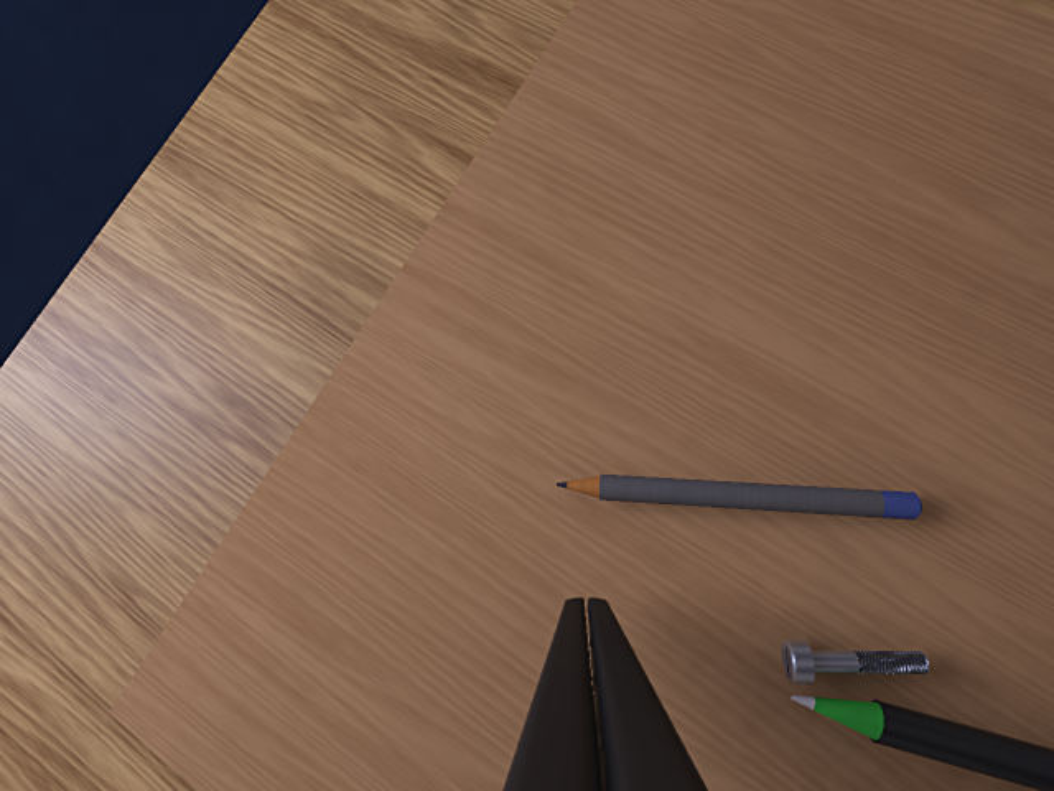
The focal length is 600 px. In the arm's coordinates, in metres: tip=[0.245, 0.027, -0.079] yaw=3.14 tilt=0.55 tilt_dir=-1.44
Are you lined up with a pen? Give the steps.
Pen: at (751, 496)
Going straight down, the gripper lands at: (587, 593)
Gap right in the picture: about 0.048 m
Gap up in the picture: about 0.029 m
Picture right, in the arm's axes = (cos(yaw), sin(yaw)) = (cos(3.14), sin(3.14)) = (-1.000, 0.002)
Picture up, in the arm's axes = (-sin(yaw), cos(yaw)) = (-0.002, -1.000)
Move = gap right * picture right + gap up * picture up = 0.048 * (-1.000, 0.002) + 0.029 * (-0.002, -1.000) = (-0.048, -0.029) m
Goal = tip + move = (0.245, 0.027) + (-0.048, -0.029) = (0.197, -0.002) m
Distance to move = sqrt((-0.048)^2 + (-0.029)^2) = 0.056 m
Lined up (within 0.02 m)? 0.056 >= 0.02, so no
